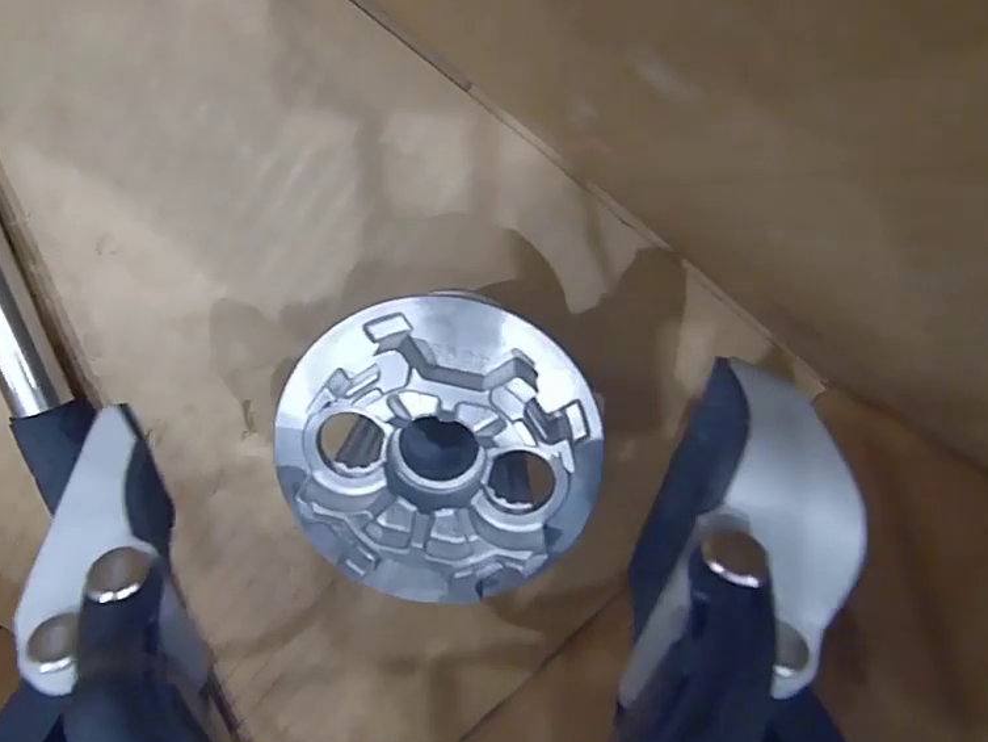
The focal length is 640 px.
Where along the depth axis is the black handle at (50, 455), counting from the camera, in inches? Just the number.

6.6

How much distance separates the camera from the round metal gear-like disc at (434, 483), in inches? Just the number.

4.3

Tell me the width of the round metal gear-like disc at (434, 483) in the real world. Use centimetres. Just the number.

5.7

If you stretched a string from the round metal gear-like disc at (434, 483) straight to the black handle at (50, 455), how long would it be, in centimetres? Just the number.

11.7

